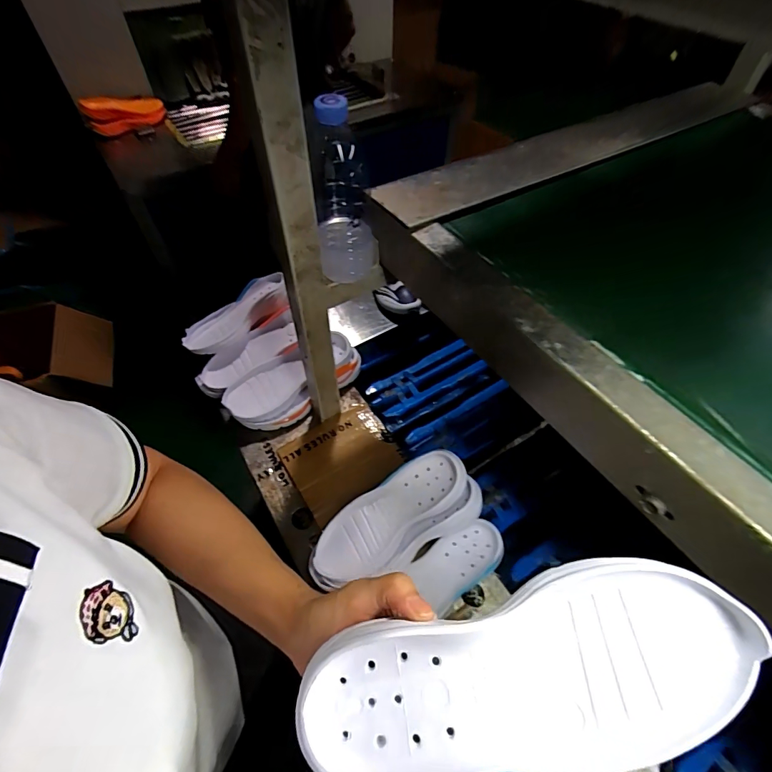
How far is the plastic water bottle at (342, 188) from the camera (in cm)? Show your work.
Edges: (334, 93), (351, 282)
True size: about 21.3 cm
Size in the image = sqrt((351 - 334)^2 + (282 - 93)^2) = 190 px
Focal length: about 420 px
Distance = focal length * true size / size in the image = 420 * 21.3 / 190 = 47.1 cm
